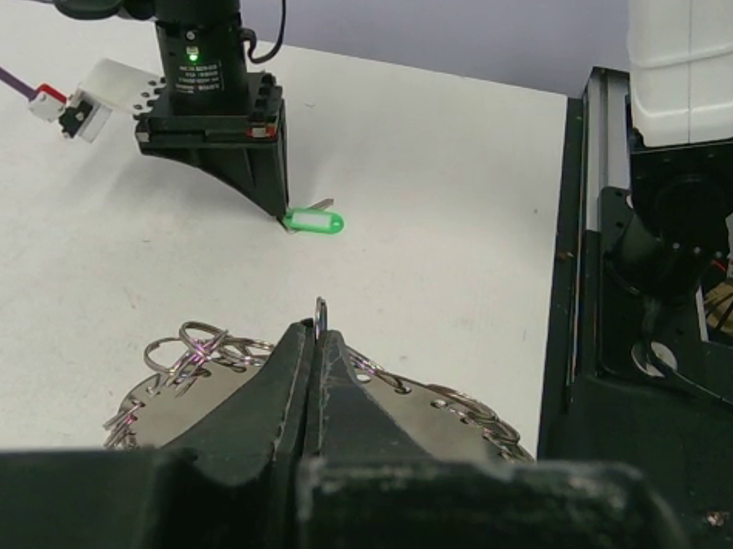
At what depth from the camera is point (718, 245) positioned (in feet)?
1.298

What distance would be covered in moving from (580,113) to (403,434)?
0.627 m

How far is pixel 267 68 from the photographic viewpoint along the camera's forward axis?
2.131 ft

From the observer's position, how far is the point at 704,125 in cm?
34.6

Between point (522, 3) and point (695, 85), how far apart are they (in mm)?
357

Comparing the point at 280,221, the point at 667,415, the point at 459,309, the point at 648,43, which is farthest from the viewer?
the point at 280,221

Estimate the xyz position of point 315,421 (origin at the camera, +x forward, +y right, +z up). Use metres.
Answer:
(0.089, -0.007, -0.021)

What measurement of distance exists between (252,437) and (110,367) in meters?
0.349

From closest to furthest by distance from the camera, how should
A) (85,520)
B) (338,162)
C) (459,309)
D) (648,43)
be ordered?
(85,520) → (648,43) → (459,309) → (338,162)

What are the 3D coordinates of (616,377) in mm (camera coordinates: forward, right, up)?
(409, 165, -68)

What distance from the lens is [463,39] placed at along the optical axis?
0.683 metres

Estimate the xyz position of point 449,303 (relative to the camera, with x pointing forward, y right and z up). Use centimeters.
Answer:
(44.8, 6.0, -2.1)

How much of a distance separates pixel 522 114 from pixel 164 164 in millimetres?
354

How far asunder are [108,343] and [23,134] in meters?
0.272

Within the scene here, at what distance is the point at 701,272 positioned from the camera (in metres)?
0.427

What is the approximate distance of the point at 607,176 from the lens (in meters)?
0.560

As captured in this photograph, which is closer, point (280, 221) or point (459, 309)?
point (459, 309)

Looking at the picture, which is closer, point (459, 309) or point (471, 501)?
point (471, 501)

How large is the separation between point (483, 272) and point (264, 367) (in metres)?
0.376

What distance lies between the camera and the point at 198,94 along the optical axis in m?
0.402

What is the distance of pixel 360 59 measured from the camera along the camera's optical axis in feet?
2.203

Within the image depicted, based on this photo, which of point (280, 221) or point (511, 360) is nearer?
point (511, 360)

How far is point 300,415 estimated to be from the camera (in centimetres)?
9.2
